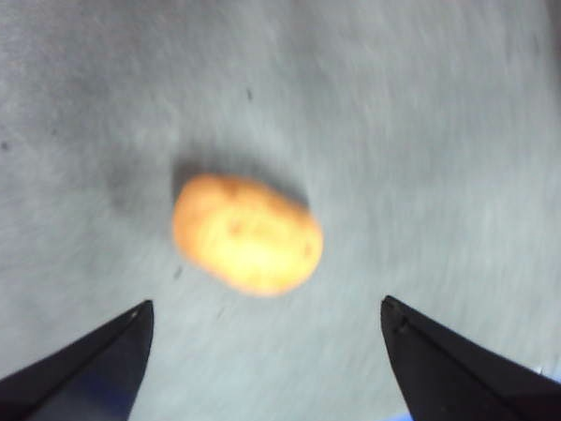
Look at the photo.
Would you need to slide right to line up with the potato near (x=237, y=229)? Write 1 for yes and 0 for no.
0
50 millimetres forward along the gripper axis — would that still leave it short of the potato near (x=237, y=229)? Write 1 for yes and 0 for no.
1
